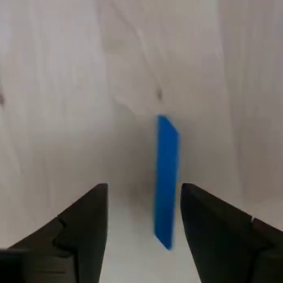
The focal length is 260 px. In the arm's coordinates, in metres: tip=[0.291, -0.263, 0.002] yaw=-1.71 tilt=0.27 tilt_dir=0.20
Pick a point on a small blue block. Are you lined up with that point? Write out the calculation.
Small blue block: at (167, 181)
Going straight down, the gripper lands at: (137, 192)
Gap right in the image ≈ 0.012 m
Gap up in the image ≈ 0.005 m
Image right, in the arm's axes = (cos(yaw), sin(yaw)) = (cos(-1.71), sin(-1.71)) = (-0.139, -0.990)
Image up, in the arm's axes = (-sin(yaw), cos(yaw)) = (0.990, -0.139)
Move = gap right × image right + gap up × image up = 0.012 × (-0.139, -0.990) + 0.005 × (0.990, -0.139) = (0.003, -0.013) m
Goal = tip + move = (0.291, -0.263) + (0.003, -0.013) = (0.294, -0.276) m
Distance to move = √(0.003² + (-0.013)²) = 0.013 m
Lined up (within 0.02 m)? 0.013 < 0.02, so yes
